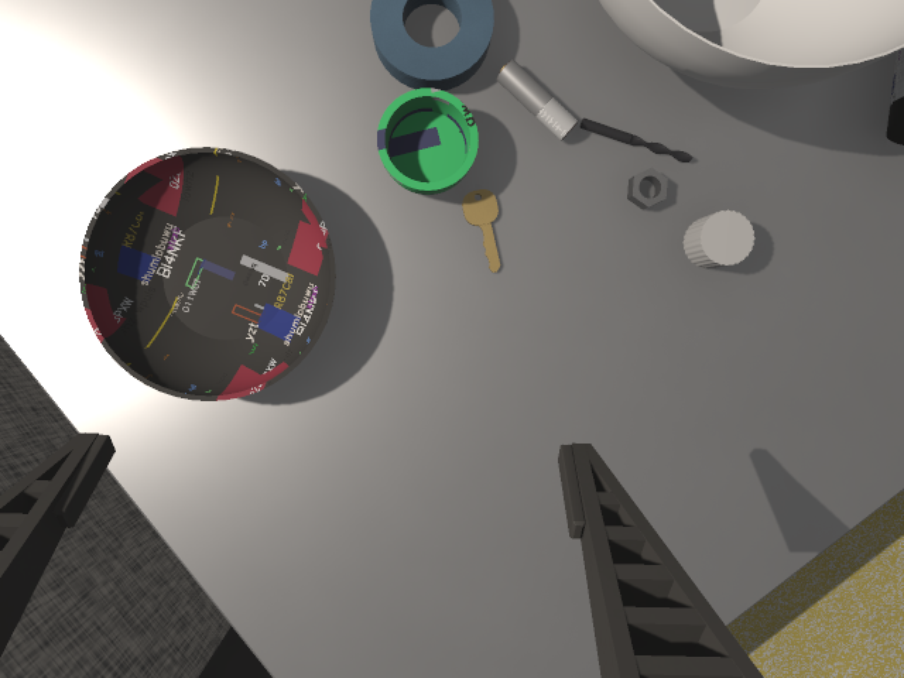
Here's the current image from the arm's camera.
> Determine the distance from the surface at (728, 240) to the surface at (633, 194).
0.06 metres
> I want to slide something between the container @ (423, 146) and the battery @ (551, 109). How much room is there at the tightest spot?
0.03 metres
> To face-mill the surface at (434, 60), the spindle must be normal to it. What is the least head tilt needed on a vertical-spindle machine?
0°
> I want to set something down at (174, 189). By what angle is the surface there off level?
41°
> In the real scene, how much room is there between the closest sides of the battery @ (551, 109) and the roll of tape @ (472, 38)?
0.01 metres
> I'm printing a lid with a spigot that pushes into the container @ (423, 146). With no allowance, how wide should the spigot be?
0.05 metres
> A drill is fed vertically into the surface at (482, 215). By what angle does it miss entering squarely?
1°
